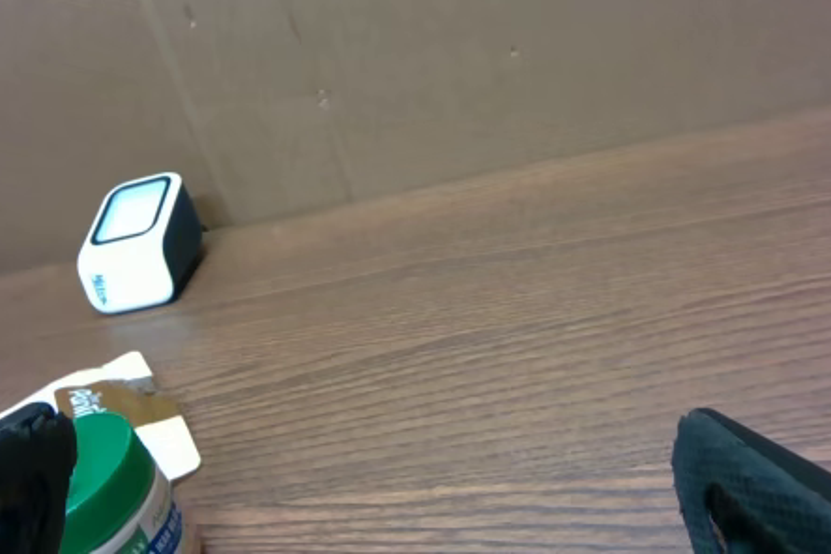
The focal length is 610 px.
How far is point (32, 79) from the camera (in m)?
0.657
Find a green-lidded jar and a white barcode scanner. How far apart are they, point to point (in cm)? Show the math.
Green-lidded jar: pixel (122, 513), depth: about 25.4 cm
White barcode scanner: pixel (139, 253), depth: about 54.7 cm
Offset across the image: about 14.4 cm
Depth offset = 54.7 - 25.4 = 29.3 cm
Straight-line distance = sqrt(offset across the image^2 + depth offset^2) = sqrt(14.4^2 + 29.3^2) = 32.6 cm
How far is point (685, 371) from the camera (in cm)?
32.4
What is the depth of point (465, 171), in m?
0.631
